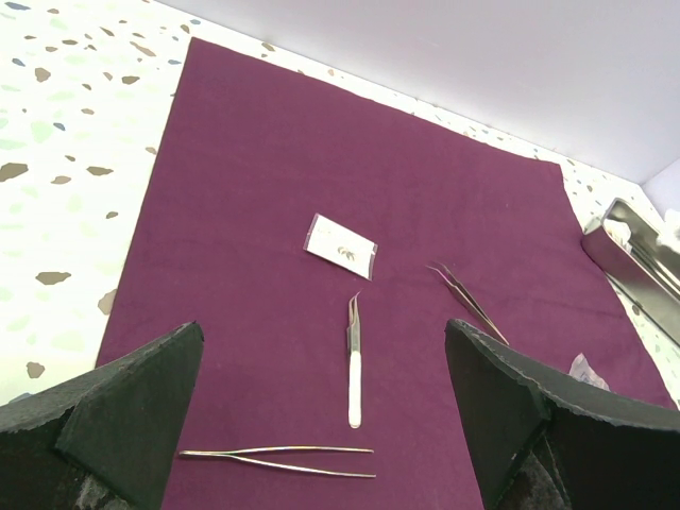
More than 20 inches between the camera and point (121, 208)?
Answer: no
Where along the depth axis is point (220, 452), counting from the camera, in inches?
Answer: Roughly 10.3 inches from the viewpoint.
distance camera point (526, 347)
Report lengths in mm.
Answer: Looks like 437 millimetres.
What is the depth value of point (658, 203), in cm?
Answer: I'd estimate 85.8 centimetres.
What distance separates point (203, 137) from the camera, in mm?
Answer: 414 millimetres.
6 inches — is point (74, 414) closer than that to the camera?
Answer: yes
